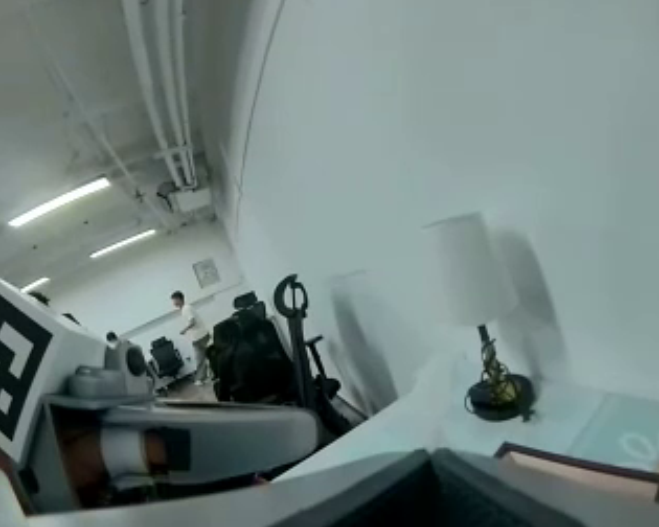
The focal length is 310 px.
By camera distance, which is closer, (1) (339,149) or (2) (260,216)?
(1) (339,149)

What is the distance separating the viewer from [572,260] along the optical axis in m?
0.41

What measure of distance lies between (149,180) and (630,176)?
490.5 centimetres

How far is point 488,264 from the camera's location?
45.0 cm

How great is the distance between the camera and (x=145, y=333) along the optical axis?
527.0cm

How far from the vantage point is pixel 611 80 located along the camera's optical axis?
0.28 meters

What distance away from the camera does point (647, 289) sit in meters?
0.30

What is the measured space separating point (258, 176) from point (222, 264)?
3679mm

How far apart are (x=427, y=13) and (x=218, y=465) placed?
2.479 feet

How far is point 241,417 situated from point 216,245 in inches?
227.32

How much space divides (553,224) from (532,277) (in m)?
0.11

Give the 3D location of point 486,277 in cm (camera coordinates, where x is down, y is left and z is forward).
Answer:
(1.9, -24.1, 44.8)

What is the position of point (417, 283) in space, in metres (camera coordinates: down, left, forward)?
(0.055, -0.244, 0.867)

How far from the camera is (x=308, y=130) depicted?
1.25 meters

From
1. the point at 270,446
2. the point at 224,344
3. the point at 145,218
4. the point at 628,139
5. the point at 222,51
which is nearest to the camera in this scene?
the point at 270,446

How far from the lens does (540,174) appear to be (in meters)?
0.42

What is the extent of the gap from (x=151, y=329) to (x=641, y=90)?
6213 mm

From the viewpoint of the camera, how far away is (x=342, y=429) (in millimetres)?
1262

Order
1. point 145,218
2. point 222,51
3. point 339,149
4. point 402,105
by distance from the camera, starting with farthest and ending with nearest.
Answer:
point 145,218 → point 222,51 → point 339,149 → point 402,105

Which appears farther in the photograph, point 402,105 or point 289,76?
point 289,76

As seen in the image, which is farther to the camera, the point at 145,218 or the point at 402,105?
the point at 145,218

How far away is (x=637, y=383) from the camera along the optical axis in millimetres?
327

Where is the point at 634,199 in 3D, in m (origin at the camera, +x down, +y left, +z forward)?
(-0.099, -0.396, 0.290)
